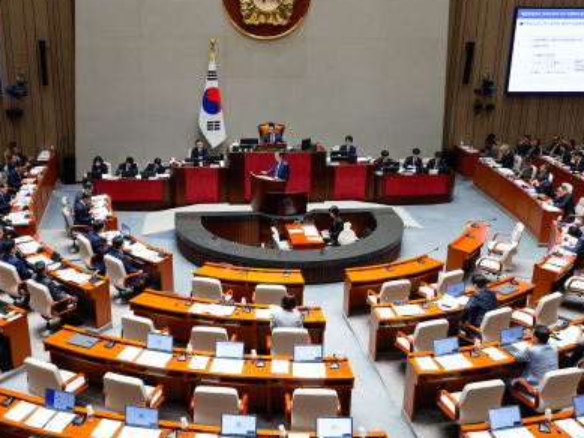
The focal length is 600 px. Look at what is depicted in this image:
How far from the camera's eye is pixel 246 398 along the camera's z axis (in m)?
6.32

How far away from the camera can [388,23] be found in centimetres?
1645

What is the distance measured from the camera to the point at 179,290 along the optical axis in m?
10.3

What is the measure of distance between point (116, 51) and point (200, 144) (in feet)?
11.3

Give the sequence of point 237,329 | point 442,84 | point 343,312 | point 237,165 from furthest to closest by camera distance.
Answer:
point 442,84 > point 237,165 > point 343,312 > point 237,329

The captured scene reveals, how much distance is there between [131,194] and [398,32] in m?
8.45

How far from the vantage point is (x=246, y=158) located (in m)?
14.6

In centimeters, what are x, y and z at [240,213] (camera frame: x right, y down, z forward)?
(-113, -12, 1318)

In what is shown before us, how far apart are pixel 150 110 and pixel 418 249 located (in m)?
8.17

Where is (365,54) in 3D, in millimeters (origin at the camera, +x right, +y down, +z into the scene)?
(2006, -4517, 16586)

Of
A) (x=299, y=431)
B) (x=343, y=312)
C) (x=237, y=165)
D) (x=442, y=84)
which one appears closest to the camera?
(x=299, y=431)

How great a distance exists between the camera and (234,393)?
5.88 metres

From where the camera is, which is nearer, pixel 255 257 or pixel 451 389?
pixel 451 389

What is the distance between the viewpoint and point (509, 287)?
882 centimetres

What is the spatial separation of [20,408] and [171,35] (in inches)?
471

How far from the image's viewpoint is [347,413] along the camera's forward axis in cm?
683

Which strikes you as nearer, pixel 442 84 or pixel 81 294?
pixel 81 294

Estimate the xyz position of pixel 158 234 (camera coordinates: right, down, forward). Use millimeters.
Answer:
(-2877, 338, 12808)

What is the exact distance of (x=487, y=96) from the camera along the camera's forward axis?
1787cm

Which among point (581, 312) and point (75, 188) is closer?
point (581, 312)

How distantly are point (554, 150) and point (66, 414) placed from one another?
49.1 ft

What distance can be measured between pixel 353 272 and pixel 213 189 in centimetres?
609

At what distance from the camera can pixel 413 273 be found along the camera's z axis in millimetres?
9587
